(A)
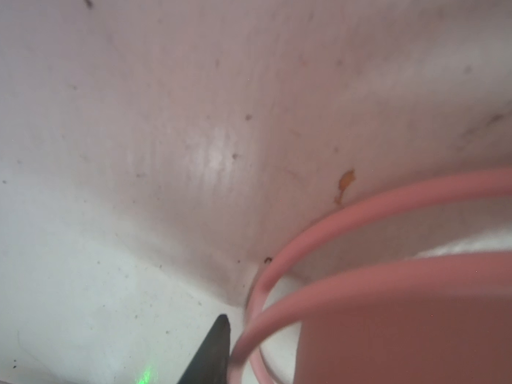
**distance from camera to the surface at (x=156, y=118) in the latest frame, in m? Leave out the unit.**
0.068

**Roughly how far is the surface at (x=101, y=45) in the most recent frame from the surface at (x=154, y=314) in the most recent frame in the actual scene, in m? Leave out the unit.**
0.104

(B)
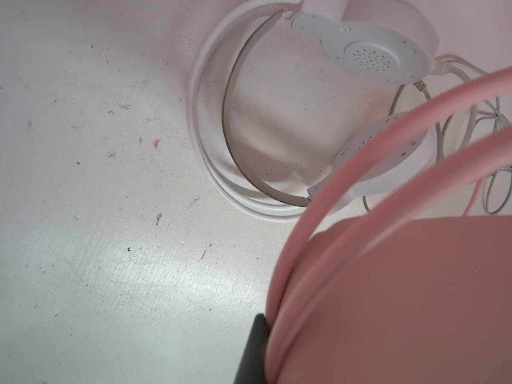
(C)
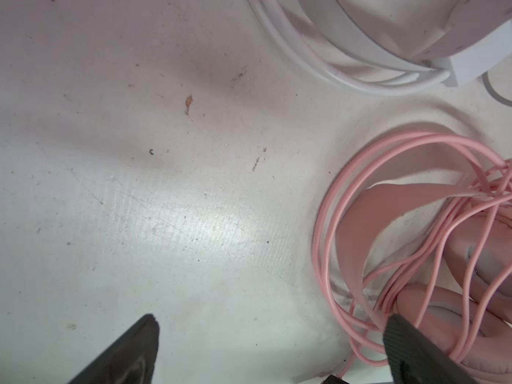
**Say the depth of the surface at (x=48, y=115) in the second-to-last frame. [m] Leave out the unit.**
0.192

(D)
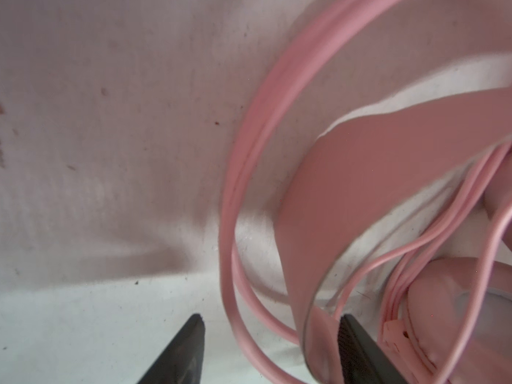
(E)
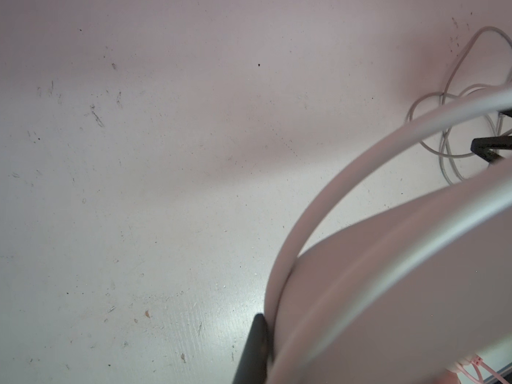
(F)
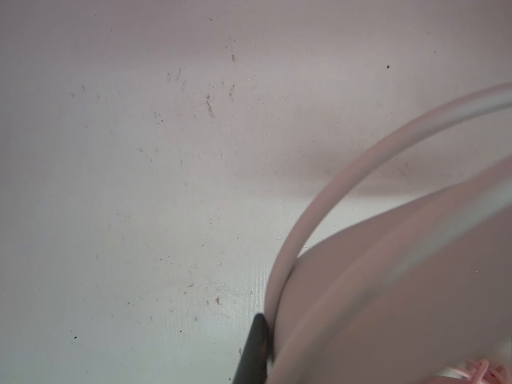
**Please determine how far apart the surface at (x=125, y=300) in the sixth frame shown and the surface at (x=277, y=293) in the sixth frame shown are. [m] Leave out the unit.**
0.277

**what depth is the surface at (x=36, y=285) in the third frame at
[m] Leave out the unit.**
0.166

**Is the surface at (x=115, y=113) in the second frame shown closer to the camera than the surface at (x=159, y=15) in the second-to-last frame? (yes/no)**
Yes

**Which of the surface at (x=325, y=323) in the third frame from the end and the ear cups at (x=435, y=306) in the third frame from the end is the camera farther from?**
ear cups at (x=435, y=306) in the third frame from the end

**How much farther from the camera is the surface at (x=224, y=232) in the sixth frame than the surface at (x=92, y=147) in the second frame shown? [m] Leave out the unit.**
0.067

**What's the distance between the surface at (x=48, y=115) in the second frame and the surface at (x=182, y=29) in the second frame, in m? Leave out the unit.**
0.120

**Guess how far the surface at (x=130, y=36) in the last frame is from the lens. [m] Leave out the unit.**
0.260

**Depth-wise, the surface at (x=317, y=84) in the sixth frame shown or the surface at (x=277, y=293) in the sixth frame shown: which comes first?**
surface at (x=277, y=293) in the sixth frame shown

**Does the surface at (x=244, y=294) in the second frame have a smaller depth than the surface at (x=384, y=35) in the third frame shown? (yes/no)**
No

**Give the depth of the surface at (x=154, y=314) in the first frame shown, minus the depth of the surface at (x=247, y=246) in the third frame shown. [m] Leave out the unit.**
-0.077

